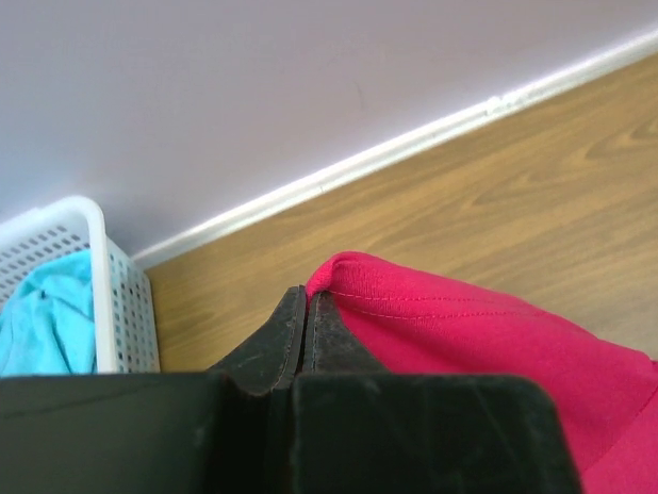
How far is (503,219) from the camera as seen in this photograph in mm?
325

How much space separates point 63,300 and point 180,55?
0.212 meters

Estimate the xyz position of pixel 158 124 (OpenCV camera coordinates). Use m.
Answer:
(-0.123, -0.088, 0.299)

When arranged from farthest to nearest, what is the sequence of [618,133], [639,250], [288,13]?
1. [618,133]
2. [639,250]
3. [288,13]

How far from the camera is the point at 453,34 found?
11.64 inches

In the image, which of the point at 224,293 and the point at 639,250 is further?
the point at 224,293

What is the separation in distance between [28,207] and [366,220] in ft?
0.923

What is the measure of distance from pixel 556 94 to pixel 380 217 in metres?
0.178

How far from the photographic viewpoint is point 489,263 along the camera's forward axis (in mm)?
317

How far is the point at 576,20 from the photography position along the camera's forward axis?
0.315 meters

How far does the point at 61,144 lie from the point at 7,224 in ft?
0.351

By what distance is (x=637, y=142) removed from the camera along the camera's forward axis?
31.3cm

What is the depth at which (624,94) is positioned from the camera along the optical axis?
32.8 cm

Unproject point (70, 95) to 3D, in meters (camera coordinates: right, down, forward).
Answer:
(-0.163, -0.096, 0.261)

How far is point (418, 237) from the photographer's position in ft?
1.121

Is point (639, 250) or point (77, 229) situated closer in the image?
point (639, 250)

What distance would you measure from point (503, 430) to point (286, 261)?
346 mm

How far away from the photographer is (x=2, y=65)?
0.766 ft

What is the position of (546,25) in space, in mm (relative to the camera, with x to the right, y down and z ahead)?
(163, -166, 311)

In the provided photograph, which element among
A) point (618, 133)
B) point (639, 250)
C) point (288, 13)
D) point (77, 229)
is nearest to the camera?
point (288, 13)

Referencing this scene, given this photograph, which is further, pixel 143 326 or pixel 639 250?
pixel 143 326

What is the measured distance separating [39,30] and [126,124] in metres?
0.076

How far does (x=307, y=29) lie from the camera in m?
0.263
